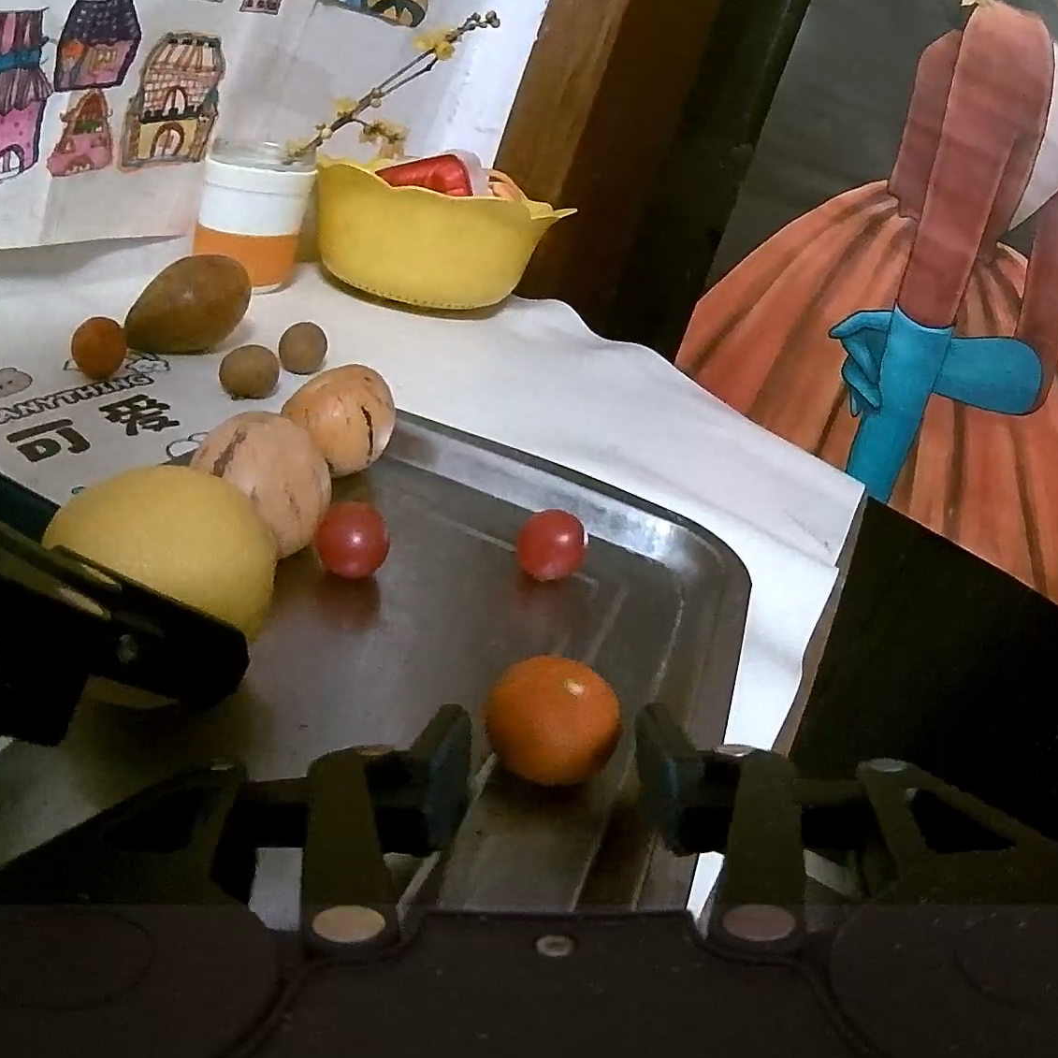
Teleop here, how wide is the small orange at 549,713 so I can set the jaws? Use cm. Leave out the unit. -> 3.2
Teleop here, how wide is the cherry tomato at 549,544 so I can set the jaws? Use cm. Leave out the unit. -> 2.4
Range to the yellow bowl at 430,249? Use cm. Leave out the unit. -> 45.8
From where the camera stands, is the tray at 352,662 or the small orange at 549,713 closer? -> small orange
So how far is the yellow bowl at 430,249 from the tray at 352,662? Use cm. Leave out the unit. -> 36.6
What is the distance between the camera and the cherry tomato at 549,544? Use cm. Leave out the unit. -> 24.0
